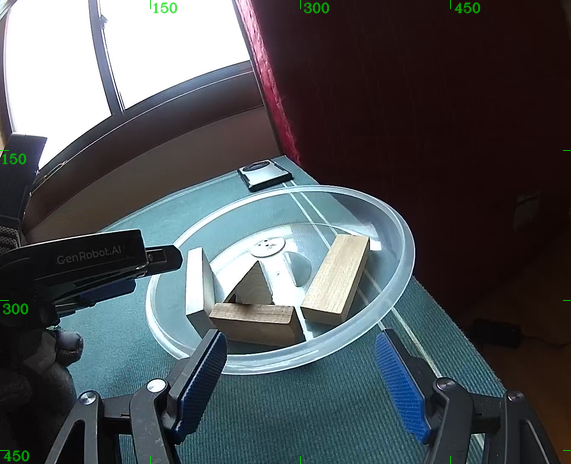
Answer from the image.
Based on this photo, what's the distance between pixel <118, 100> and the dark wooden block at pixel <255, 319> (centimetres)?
89.1
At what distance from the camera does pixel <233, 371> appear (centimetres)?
11.9
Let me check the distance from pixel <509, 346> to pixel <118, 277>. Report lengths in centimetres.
107.4
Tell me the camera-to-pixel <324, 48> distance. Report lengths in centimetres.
41.1
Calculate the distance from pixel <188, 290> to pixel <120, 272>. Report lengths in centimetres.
8.4
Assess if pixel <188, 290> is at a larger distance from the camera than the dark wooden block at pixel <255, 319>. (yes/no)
yes
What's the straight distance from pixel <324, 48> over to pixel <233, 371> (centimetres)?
53.0
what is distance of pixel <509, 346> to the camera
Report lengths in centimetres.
60.2
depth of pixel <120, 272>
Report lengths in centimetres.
11.3
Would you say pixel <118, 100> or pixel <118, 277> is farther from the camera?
pixel <118, 100>
